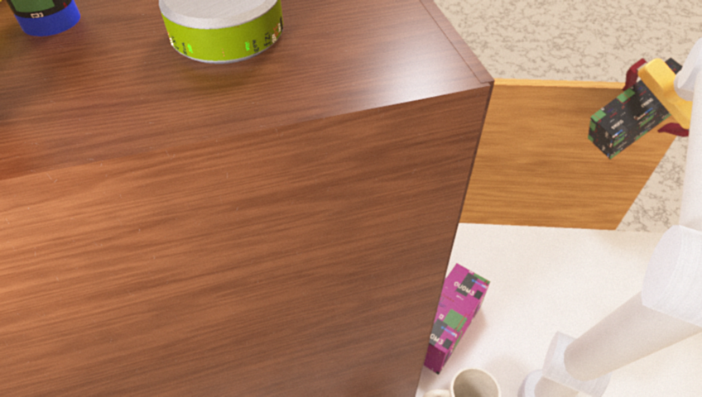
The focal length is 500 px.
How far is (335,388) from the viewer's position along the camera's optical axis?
68.1 cm

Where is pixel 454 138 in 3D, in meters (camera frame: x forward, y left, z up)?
(0.370, -0.076, 0.044)

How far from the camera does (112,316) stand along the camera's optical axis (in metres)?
0.416

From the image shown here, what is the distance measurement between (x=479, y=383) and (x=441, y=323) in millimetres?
106

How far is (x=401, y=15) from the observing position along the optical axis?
0.399m

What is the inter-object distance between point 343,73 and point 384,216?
12.7 centimetres

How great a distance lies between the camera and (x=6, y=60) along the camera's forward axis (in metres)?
0.365

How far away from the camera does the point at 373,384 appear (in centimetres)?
71.0

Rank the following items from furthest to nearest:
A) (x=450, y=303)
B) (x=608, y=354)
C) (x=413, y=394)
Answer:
(x=450, y=303)
(x=413, y=394)
(x=608, y=354)

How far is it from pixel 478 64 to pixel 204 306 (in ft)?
0.993

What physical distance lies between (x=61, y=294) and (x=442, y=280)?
1.166ft

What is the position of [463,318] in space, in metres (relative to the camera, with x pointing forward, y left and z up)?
(0.835, -0.187, -0.200)

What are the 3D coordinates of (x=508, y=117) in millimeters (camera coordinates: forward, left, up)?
(1063, -333, 172)

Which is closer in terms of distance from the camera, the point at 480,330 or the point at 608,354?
the point at 608,354

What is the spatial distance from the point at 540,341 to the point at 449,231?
555mm

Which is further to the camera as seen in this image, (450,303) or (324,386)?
(450,303)

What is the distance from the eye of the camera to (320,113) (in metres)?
0.323

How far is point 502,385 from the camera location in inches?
33.62

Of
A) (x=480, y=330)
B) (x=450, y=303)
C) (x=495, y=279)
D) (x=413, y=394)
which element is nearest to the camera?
(x=413, y=394)

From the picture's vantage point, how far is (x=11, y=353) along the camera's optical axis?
41.6 centimetres

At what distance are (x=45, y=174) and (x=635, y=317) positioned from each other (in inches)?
19.01

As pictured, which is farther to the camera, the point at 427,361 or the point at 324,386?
the point at 427,361

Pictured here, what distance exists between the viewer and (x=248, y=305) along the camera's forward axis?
46.3 cm
